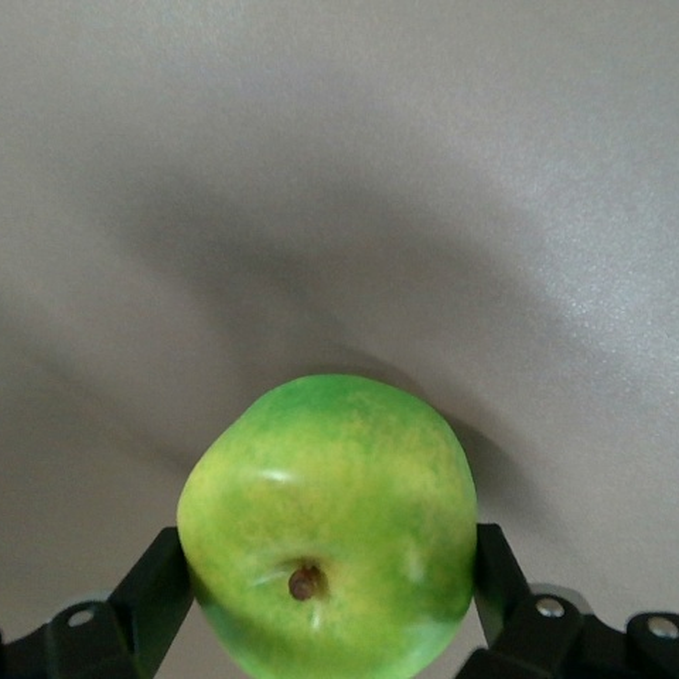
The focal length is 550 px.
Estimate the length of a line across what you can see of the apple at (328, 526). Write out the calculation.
True span ≈ 7.2 cm
Endpoints: (177, 526), (476, 526)
Apparent span = 476 - 177 = 299 px
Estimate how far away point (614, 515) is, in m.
0.172
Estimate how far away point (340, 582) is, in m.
0.117
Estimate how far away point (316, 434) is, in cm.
12.2
